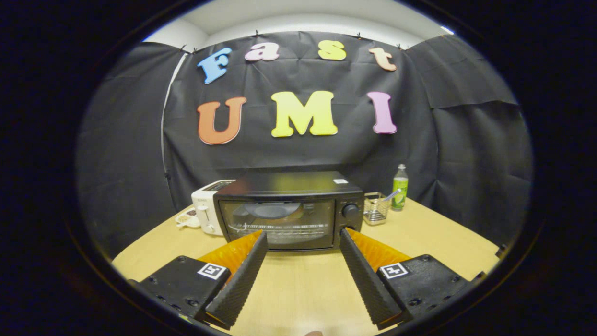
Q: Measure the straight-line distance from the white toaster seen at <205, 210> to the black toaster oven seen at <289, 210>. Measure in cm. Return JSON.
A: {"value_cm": 25.0}
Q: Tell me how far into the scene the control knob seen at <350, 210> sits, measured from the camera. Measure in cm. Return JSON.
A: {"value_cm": 26.6}
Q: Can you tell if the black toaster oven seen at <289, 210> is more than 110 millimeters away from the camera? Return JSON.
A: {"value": true}
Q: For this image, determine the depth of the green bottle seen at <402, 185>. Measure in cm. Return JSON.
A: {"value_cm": 45.5}
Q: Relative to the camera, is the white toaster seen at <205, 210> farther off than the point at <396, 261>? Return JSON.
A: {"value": true}
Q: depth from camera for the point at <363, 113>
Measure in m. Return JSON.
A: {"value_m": 0.726}
